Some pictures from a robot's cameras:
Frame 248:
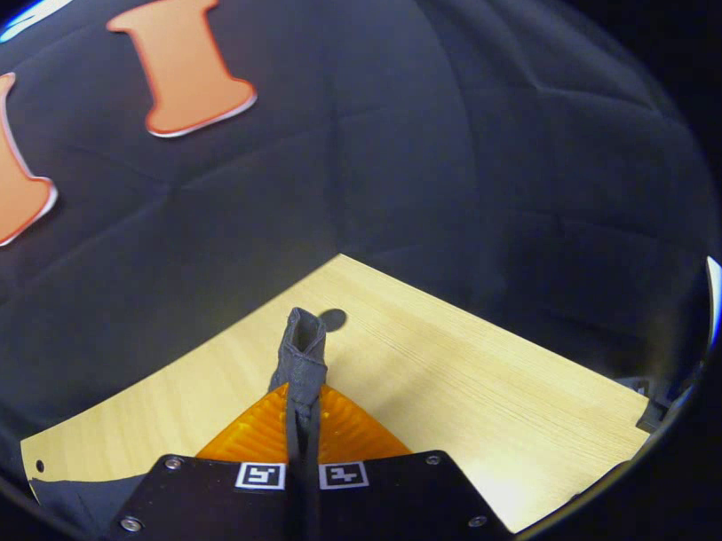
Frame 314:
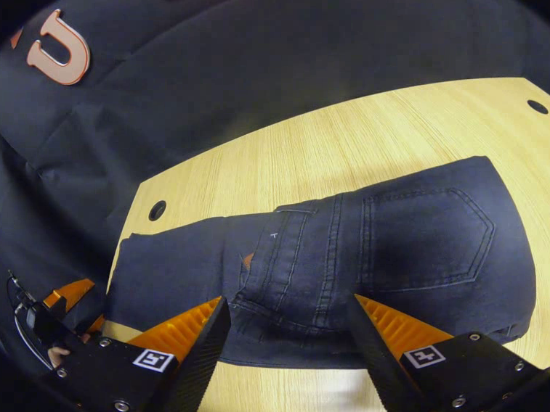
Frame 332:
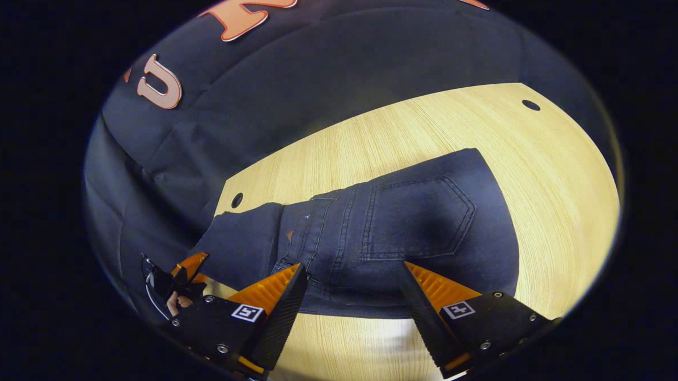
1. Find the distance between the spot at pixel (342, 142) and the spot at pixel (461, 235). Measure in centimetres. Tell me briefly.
About 34.3cm, straight-line.
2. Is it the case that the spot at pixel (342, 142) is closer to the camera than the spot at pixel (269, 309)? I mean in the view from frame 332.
no
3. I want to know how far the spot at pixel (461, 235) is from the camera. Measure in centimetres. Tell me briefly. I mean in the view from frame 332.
About 14.4cm.
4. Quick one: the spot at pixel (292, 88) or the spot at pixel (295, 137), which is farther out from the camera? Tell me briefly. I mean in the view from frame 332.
Probably the spot at pixel (295, 137).
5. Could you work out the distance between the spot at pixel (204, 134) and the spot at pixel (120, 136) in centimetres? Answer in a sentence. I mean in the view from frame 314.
That's roughly 24.9cm.
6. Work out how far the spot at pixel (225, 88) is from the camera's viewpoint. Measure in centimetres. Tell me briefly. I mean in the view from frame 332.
Somewhere near 32.6cm.
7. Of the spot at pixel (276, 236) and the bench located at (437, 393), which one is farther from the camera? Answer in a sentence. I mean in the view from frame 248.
The spot at pixel (276, 236) is farther.
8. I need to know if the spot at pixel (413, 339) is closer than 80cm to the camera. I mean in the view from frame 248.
yes
